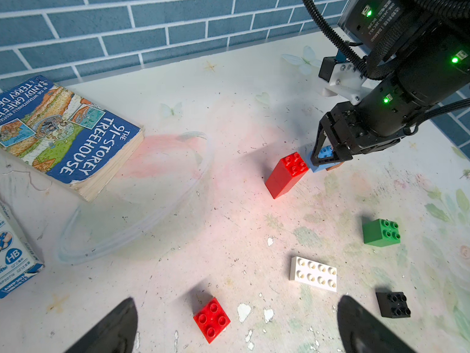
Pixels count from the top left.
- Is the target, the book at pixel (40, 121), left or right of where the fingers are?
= left
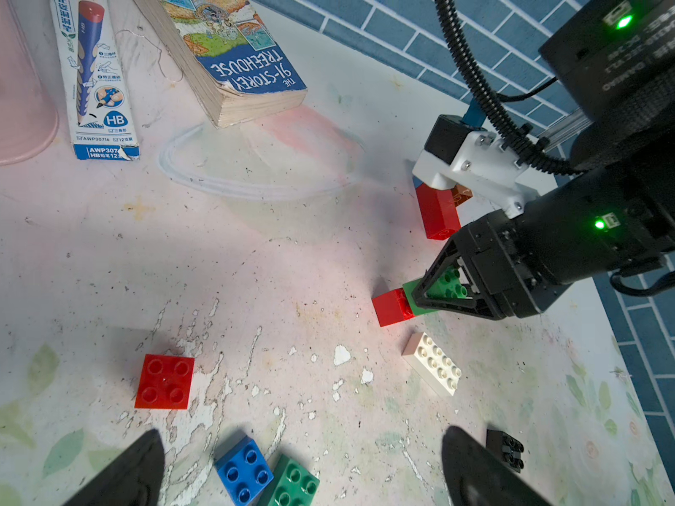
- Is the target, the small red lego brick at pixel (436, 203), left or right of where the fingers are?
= right
